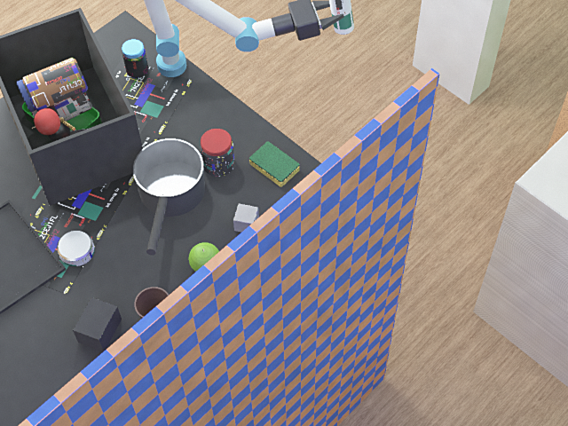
distance camera the jar at <135, 59>
Use metres.
Answer:
2.6 metres.
Distance of the pot at <169, 181> from the lens? Use metres.
Answer:
2.5 metres.
What's the depth of the sponge at <274, 163> in this frame? Use metres.
Answer:
2.5 metres.
